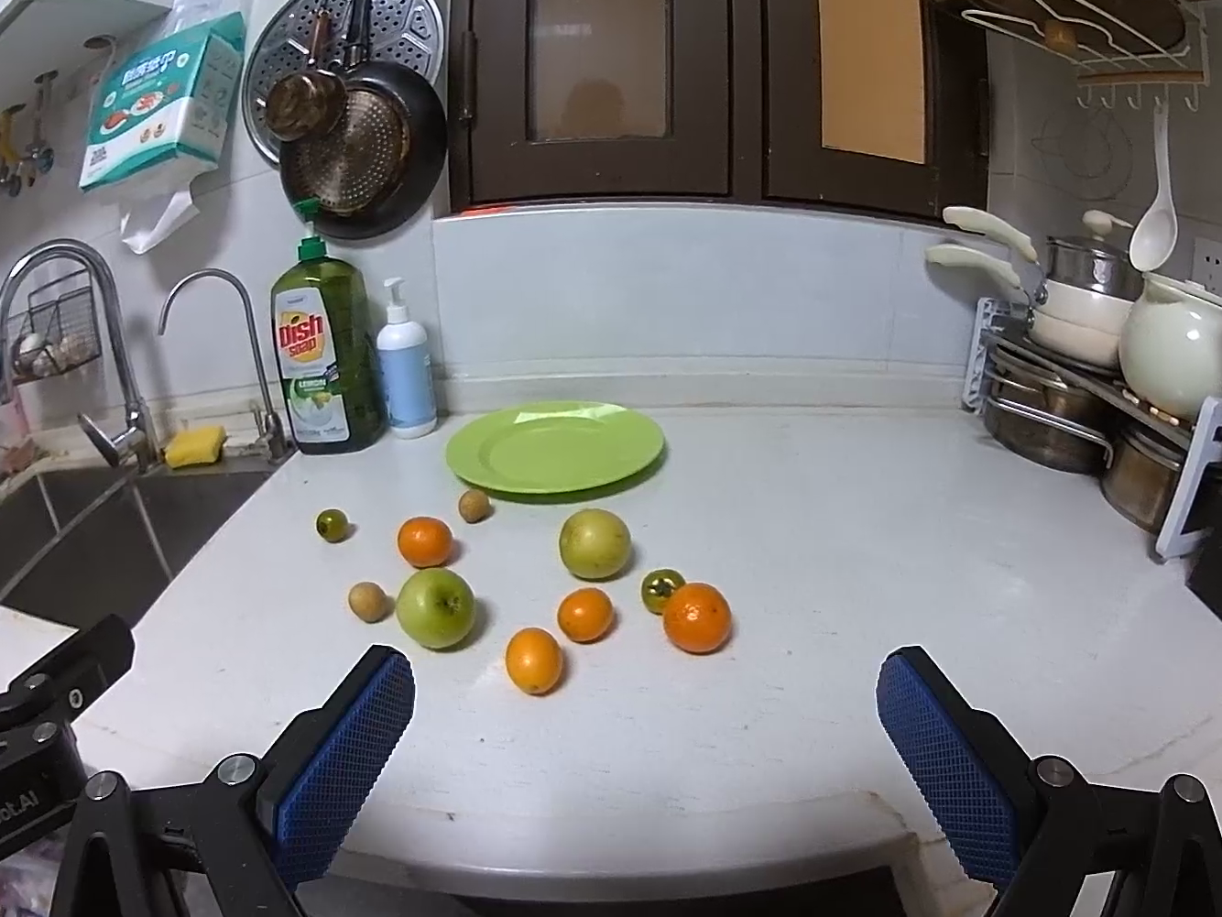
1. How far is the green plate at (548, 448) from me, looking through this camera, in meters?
0.587
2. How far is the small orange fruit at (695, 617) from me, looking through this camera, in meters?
0.318
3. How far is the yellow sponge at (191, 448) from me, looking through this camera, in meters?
0.601
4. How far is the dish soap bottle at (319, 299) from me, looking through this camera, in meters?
0.510
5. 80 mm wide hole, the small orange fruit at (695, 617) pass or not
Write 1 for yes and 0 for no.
1
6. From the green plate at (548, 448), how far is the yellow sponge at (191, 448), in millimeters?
531
